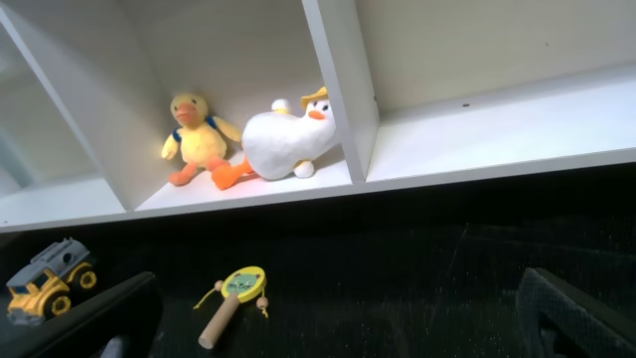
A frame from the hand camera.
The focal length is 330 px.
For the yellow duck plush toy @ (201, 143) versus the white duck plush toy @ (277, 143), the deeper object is the yellow duck plush toy.
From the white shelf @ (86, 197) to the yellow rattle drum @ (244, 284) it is 36cm.
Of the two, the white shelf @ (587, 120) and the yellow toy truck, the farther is the yellow toy truck.
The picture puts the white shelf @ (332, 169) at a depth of 35cm.
